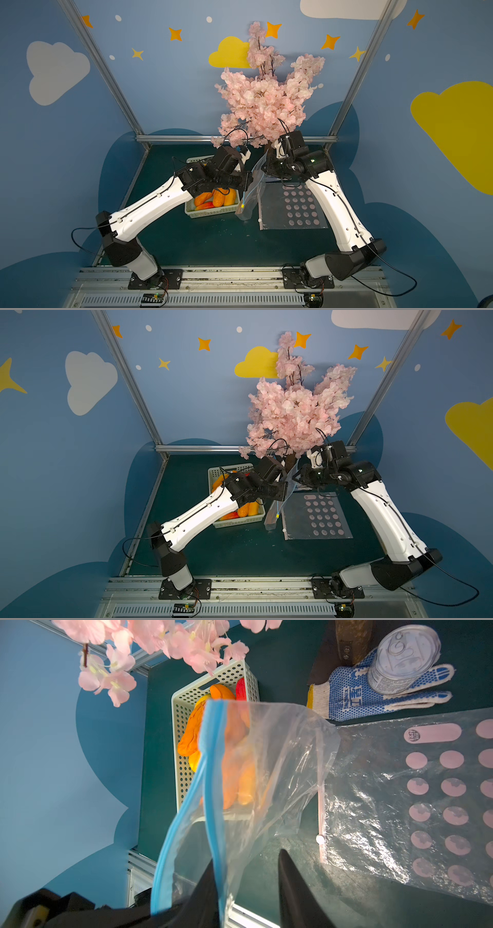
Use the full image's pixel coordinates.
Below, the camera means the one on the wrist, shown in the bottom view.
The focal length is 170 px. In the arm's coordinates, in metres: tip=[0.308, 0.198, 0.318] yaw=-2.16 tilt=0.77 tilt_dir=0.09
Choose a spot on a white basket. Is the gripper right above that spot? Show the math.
White basket: pixel (184, 780)
Spot straight below the gripper: (324, 806)
Error right in the image ≈ -0.347 m
Error up in the image ≈ 0.048 m
Image right, in the arm's axes = (cos(yaw), sin(yaw)) = (cos(-2.16), sin(-2.16)) = (-0.556, -0.831)
Image up, in the arm's axes = (-sin(yaw), cos(yaw)) = (0.831, -0.556)
Move = error right * image right + error up * image up = -0.347 * (-0.556, -0.831) + 0.048 * (0.831, -0.556) = (0.233, 0.262) m
New position = tip + move = (0.308, 0.198) + (0.233, 0.262) = (0.541, 0.460) m
Distance to move = sqrt(0.233^2 + 0.262^2) = 0.351 m
Lined up (within 0.02 m)? 0.351 >= 0.02, so no
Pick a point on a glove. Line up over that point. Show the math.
Glove: pixel (347, 700)
Spot straight below the gripper: (324, 806)
Error right in the image ≈ 0.050 m
Error up in the image ≈ 0.192 m
Image right, in the arm's axes = (cos(yaw), sin(yaw)) = (cos(-2.16), sin(-2.16)) = (-0.556, -0.831)
Image up, in the arm's axes = (-sin(yaw), cos(yaw)) = (0.831, -0.556)
Move = error right * image right + error up * image up = 0.050 * (-0.556, -0.831) + 0.192 * (0.831, -0.556) = (0.132, -0.148) m
New position = tip + move = (0.308, 0.198) + (0.132, -0.148) = (0.440, 0.050) m
Distance to move = sqrt(0.132^2 + (-0.148)^2) = 0.198 m
Lined up already (within 0.02 m)? 0.198 >= 0.02, so no
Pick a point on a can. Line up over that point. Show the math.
Can: pixel (403, 655)
Spot straight below the gripper: (324, 806)
Error right in the image ≈ 0.124 m
Error up in the image ≈ 0.218 m
Image right, in the arm's axes = (cos(yaw), sin(yaw)) = (cos(-2.16), sin(-2.16)) = (-0.556, -0.831)
Image up, in the arm's axes = (-sin(yaw), cos(yaw)) = (0.831, -0.556)
Move = error right * image right + error up * image up = 0.124 * (-0.556, -0.831) + 0.218 * (0.831, -0.556) = (0.112, -0.224) m
New position = tip + move = (0.308, 0.198) + (0.112, -0.224) = (0.420, -0.026) m
Distance to move = sqrt(0.112^2 + (-0.224)^2) = 0.250 m
Lined up already (within 0.02 m)? 0.250 >= 0.02, so no
